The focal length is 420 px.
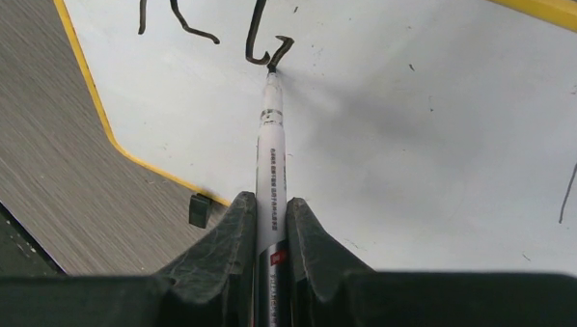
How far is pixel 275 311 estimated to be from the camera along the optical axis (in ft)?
0.347

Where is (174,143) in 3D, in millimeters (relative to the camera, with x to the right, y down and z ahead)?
(-74, -13, 267)

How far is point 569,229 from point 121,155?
0.300 metres

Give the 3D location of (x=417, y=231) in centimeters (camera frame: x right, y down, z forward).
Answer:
(7.2, 3.8, 23.7)

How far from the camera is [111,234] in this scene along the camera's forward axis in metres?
0.343

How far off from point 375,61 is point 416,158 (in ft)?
0.182

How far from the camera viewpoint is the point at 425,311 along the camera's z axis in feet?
0.108

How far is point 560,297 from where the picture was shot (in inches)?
1.33

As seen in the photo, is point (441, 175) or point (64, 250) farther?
point (64, 250)

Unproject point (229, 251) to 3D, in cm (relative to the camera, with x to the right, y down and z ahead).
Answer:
(-1.3, 1.9, 9.3)

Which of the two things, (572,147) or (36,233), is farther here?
(36,233)

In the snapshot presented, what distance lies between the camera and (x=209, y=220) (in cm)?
32.2

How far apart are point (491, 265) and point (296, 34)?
170 millimetres

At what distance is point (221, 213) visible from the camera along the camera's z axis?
1.051ft

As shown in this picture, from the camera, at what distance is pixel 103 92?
0.253 metres

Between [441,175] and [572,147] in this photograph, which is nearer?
[572,147]

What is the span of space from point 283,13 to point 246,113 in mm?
69

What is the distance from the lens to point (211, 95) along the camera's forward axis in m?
0.213

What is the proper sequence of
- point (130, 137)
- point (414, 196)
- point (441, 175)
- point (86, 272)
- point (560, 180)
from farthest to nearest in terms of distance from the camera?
point (86, 272) → point (130, 137) → point (414, 196) → point (441, 175) → point (560, 180)

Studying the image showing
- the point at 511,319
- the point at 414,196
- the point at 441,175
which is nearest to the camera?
the point at 511,319

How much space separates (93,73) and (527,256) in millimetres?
260

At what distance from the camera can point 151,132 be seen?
268 mm

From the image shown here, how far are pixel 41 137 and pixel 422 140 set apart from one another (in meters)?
0.310
